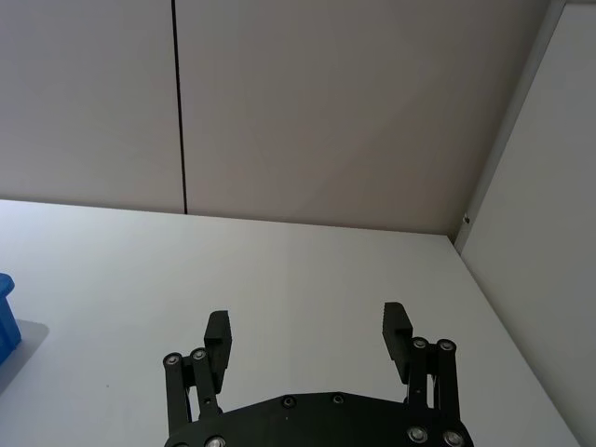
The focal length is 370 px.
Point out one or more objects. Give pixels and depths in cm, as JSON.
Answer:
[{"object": "side wall", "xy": [549, 186], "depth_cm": 39.1}]

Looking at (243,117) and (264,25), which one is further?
(243,117)

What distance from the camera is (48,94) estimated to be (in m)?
0.48

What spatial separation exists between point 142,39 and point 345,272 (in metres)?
0.39

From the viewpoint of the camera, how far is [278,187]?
0.56 metres

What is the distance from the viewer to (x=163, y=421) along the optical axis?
0.31 m

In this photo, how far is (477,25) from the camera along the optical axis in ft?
1.42

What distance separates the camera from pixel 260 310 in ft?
1.39

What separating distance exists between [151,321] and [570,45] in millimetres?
532

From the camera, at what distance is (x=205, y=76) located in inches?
18.58

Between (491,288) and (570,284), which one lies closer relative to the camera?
(570,284)

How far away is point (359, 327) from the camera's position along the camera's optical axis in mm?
417

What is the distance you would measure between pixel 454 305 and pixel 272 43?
0.40 m

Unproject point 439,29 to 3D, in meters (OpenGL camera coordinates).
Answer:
(0.172, 0.234, -0.437)

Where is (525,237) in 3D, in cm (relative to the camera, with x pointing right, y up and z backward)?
(26.6, -1.6, -42.2)

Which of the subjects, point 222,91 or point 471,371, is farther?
point 222,91

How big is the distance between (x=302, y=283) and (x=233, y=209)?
18.6 centimetres

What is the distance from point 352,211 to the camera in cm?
58.4
